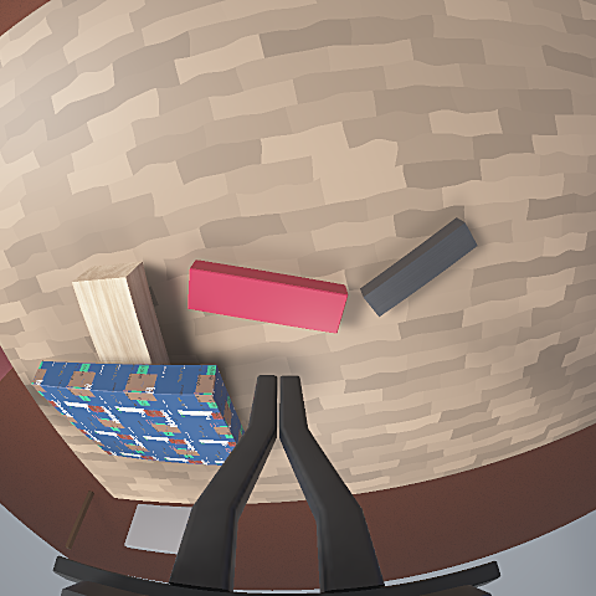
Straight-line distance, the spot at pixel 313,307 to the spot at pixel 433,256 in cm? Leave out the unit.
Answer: 9.5
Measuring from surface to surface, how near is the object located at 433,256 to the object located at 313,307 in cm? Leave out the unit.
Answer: 1.2
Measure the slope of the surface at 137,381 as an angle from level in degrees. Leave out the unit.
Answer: 73
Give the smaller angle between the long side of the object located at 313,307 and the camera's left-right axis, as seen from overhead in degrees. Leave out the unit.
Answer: 11
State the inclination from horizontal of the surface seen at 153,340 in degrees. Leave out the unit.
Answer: 90
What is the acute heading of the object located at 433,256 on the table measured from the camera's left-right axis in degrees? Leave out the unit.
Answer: 40
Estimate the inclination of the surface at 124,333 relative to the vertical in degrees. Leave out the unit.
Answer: 90
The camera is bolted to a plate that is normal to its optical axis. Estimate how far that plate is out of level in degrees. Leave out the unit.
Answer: 27
